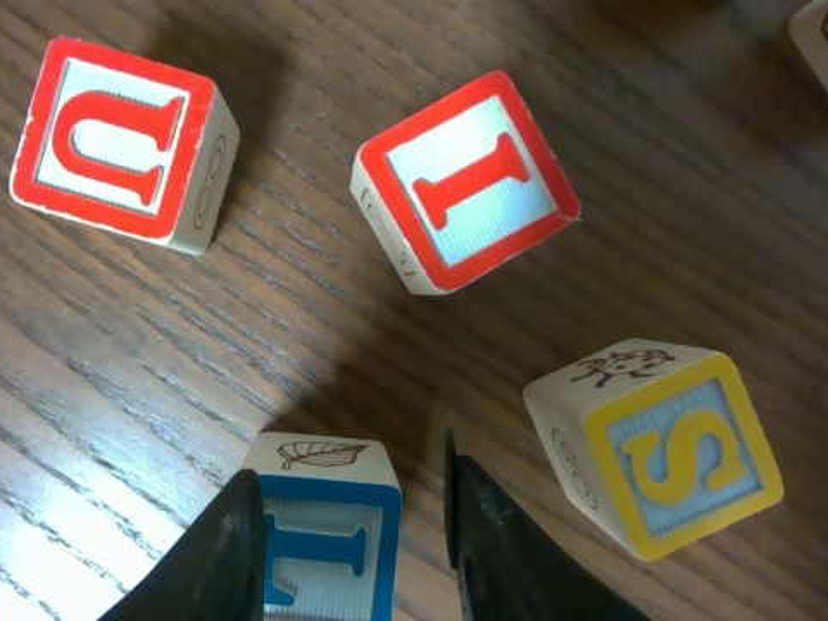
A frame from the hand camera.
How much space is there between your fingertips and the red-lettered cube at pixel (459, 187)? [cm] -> I estimate 6.0 centimeters.
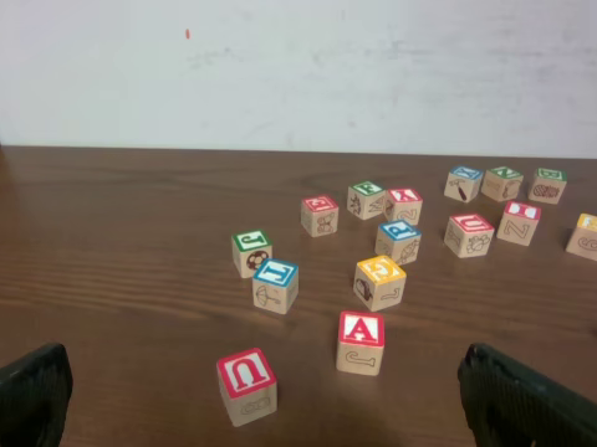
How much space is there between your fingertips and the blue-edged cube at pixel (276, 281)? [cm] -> I estimate 22.8 centimeters.
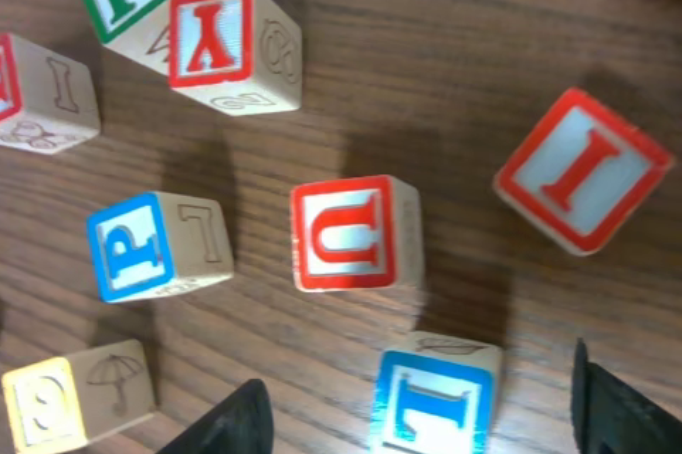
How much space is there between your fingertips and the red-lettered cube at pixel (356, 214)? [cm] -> I estimate 5.5 centimeters.
